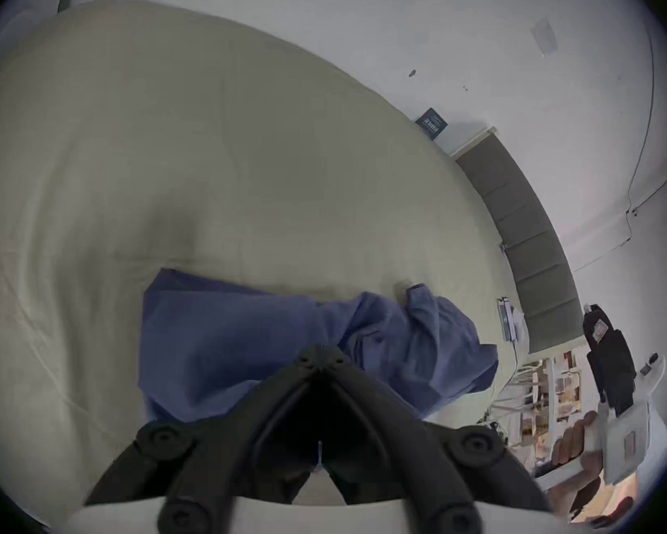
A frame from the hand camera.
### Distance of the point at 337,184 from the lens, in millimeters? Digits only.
280

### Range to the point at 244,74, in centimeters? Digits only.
26.9

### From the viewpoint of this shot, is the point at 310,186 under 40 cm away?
yep

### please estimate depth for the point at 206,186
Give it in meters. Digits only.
0.169

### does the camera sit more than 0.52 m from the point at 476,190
yep

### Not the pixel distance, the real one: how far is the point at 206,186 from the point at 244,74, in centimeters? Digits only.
27.3

